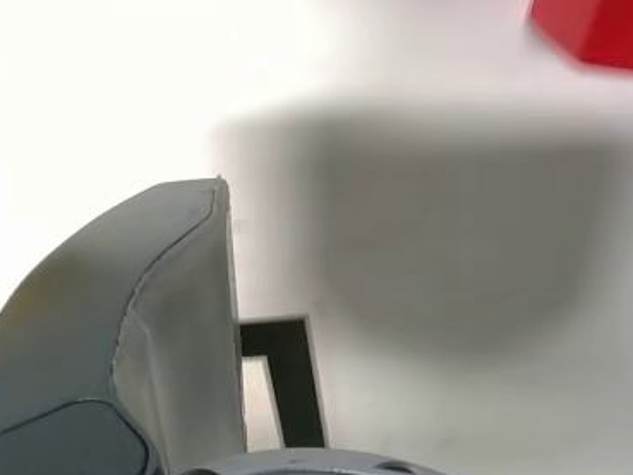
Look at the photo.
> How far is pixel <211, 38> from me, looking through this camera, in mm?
Roughly 187 mm
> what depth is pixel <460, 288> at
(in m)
Roughly 0.231 m
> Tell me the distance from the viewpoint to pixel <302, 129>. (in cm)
Roughly 20.1 cm
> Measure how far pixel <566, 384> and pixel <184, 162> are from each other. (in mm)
Roughly 158 mm
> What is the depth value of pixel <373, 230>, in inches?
Roughly 8.6 in
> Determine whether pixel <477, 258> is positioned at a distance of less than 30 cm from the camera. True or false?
True
